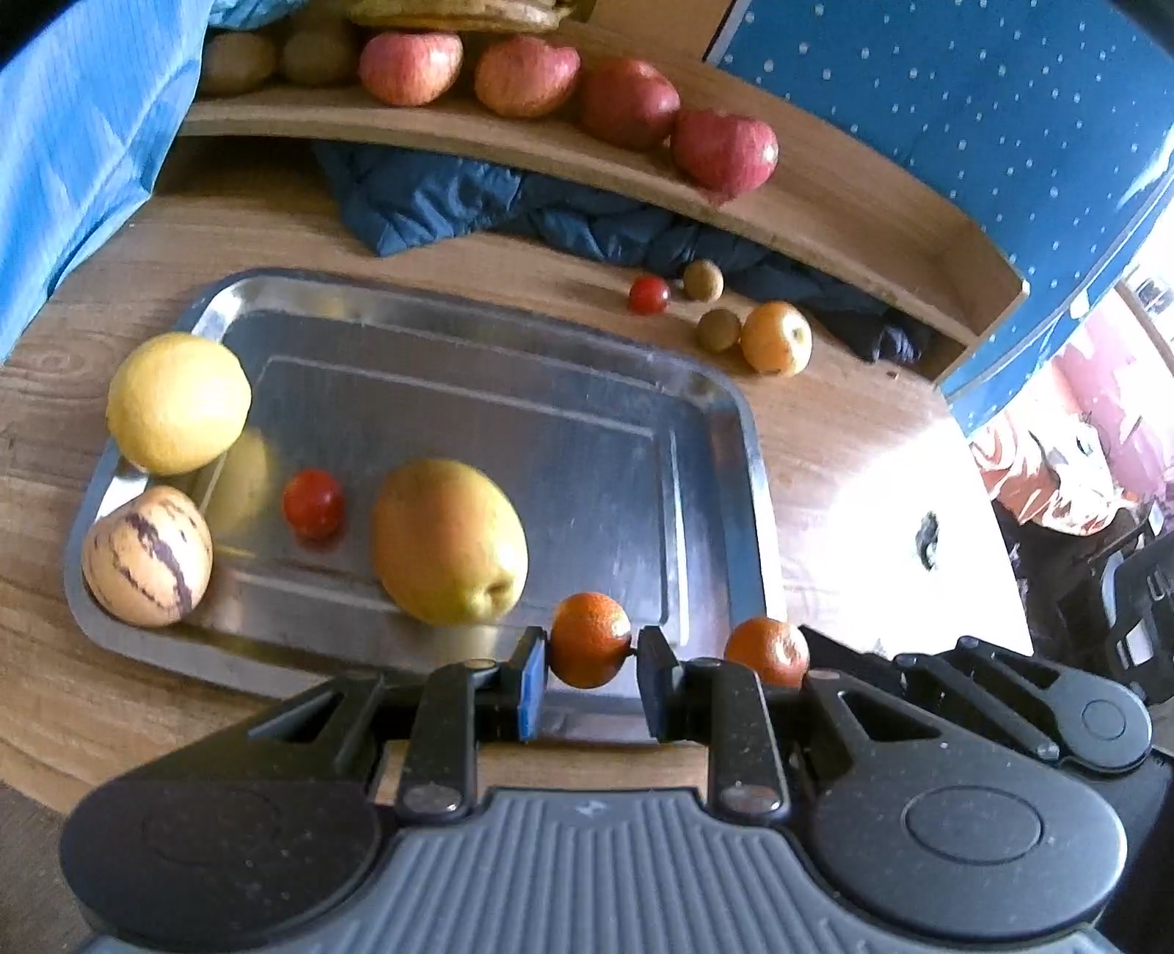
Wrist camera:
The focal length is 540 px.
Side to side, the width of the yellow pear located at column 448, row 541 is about 5.2 centimetres.
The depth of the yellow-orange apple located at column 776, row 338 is 29.6 centimetres.
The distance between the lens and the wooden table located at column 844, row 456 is 31.3 centimetres.
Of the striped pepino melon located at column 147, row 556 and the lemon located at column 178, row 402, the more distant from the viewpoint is the lemon.
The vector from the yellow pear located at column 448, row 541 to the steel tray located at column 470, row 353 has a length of 13.3 centimetres.
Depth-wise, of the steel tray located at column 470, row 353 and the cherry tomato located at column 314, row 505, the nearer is the cherry tomato.
